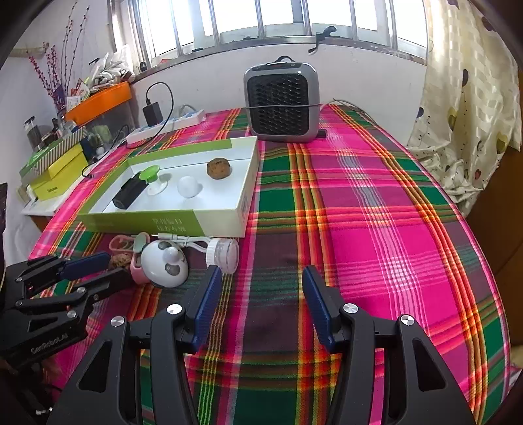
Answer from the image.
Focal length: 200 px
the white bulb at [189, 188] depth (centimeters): 22.1
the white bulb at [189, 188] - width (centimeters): 2.6
